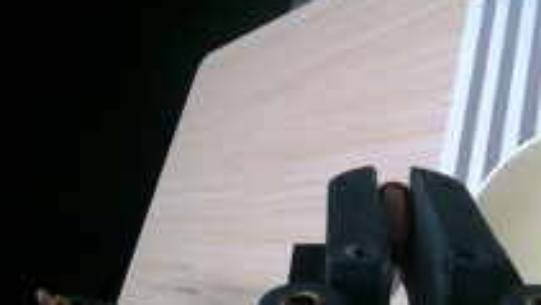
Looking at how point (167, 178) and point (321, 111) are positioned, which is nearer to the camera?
point (321, 111)

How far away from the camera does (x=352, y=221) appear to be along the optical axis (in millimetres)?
88

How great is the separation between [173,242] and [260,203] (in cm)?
17.7

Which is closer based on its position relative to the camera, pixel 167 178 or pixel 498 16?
pixel 498 16

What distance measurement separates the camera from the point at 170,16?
1.48 m

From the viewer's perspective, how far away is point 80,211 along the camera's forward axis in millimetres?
1326

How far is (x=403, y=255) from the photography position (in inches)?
3.90

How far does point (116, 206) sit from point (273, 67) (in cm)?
84.0

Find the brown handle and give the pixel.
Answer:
[396, 214]

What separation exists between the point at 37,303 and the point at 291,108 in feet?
3.08

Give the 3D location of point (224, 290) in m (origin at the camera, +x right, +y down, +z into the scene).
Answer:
(-0.043, 0.134, 0.544)

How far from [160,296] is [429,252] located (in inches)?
23.90

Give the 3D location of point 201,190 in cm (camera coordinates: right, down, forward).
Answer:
(-8.0, 4.6, 67.6)

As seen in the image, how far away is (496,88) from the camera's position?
0.37 m

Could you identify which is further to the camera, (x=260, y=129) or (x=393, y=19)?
(x=260, y=129)

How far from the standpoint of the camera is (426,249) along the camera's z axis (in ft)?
0.28

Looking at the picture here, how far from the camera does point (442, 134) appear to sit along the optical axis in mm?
390

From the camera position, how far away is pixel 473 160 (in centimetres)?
35.7
